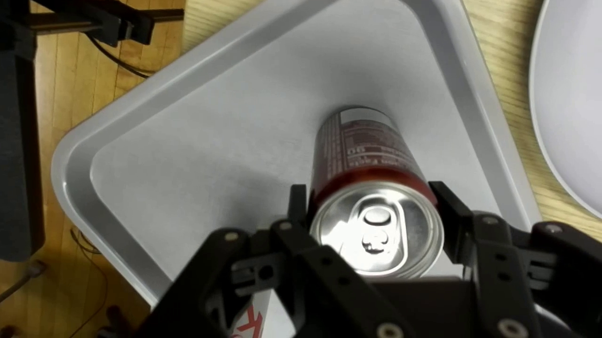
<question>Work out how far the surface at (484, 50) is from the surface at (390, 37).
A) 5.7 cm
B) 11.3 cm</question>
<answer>A)</answer>
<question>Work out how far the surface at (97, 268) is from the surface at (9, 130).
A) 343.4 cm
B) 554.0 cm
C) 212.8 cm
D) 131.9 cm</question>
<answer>D)</answer>
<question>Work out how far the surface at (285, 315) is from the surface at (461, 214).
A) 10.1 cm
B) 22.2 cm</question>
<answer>B)</answer>
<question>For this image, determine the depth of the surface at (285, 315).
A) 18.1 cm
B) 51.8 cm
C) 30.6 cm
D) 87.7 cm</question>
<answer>C)</answer>
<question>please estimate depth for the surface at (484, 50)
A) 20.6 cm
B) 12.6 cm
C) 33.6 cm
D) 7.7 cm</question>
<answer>A)</answer>
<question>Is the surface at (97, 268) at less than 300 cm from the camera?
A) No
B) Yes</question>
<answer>B)</answer>
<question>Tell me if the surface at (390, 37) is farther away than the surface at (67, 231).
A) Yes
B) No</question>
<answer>B)</answer>
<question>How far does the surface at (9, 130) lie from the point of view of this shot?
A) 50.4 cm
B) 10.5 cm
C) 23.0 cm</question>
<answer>C)</answer>
